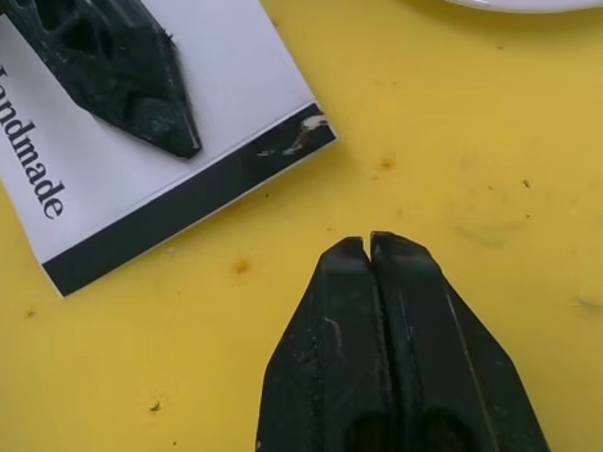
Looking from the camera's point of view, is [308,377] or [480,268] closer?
[308,377]

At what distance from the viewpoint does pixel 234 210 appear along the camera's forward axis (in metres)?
0.14

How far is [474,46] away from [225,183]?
3.31 inches

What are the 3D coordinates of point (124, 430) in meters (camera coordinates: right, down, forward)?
(-0.040, 0.046, 0.122)

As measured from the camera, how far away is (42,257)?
136 millimetres

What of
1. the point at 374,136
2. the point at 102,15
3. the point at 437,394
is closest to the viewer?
the point at 437,394

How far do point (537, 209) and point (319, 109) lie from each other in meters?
0.06

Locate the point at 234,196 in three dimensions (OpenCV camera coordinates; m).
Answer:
(-0.017, -0.007, 0.131)

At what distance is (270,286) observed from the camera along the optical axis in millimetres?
129

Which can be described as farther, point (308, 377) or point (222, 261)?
point (222, 261)

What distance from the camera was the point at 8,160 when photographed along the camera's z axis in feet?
0.46

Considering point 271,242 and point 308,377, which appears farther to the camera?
point 271,242

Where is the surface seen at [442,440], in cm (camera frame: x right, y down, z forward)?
(1.6, 2.5, 6.1)

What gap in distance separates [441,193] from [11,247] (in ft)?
0.38

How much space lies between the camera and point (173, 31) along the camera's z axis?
12.9 cm

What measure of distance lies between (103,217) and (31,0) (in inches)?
2.10

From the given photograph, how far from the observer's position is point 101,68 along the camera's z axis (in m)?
0.12

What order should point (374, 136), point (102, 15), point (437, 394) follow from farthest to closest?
point (374, 136)
point (102, 15)
point (437, 394)

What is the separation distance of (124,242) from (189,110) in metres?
0.04

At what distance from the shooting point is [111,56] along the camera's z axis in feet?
0.40

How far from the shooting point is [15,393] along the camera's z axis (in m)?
0.13

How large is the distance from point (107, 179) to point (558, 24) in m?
0.14

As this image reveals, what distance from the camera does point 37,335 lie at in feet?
0.44
